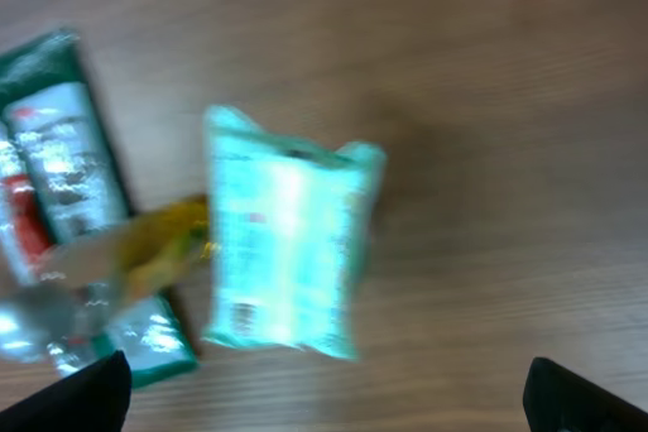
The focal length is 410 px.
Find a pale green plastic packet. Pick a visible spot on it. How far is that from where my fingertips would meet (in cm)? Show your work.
Where the fingertips would meet: pixel (326, 376), depth ≈ 9.5 cm
Pale green plastic packet: pixel (293, 188), depth ≈ 18.5 cm
Forward = object depth - fingertip depth = 18.5 - 9.5 = 9.0 cm
Right of the fingertips ≈ -1.5 cm
Down from the fingertips ≈ -5.2 cm
Straight-line distance = √(forward² + right² + down²) = √(9.0² + (-1.5)² + (-5.2)²) = 10.5 cm
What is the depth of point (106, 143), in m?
0.32
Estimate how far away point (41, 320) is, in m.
0.18
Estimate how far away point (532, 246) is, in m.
0.28
